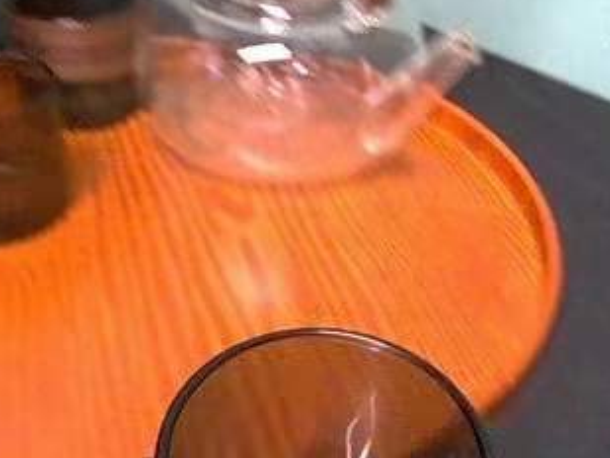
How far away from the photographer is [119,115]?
0.414 meters

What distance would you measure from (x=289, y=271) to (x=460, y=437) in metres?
0.161

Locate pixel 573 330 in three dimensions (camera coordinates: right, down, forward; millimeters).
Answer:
(109, 42, 317)

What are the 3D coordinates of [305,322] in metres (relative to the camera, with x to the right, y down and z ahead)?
(0.000, 0.037, 0.301)

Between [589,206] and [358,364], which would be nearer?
[358,364]

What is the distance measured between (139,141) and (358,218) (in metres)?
0.127

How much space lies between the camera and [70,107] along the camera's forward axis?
1.310 ft

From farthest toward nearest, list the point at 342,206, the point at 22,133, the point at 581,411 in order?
1. the point at 342,206
2. the point at 22,133
3. the point at 581,411

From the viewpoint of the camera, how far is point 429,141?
1.402ft

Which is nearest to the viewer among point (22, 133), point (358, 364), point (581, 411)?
point (358, 364)

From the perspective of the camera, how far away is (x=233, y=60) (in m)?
0.346

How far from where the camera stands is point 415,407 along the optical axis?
18.5cm

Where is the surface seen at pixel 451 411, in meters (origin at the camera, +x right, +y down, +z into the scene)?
(0.033, 0.042, 0.178)

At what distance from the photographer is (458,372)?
0.286 m

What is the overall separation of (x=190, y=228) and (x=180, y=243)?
0.042 ft

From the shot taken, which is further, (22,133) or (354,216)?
(354,216)

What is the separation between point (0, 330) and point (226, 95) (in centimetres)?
14.1

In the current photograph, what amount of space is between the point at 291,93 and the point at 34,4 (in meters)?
0.159

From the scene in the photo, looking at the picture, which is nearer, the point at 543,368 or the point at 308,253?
the point at 543,368

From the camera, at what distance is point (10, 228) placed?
1.066 feet

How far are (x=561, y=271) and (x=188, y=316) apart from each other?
0.167 meters

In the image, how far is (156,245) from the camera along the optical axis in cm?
33.6

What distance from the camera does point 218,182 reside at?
14.99 inches
